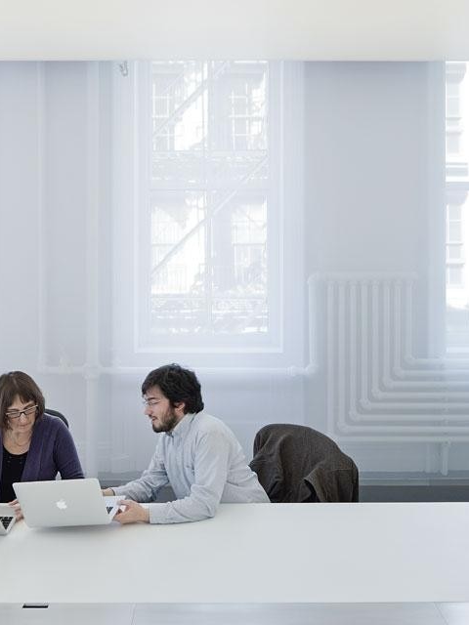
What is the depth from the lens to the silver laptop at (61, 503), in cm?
235.4
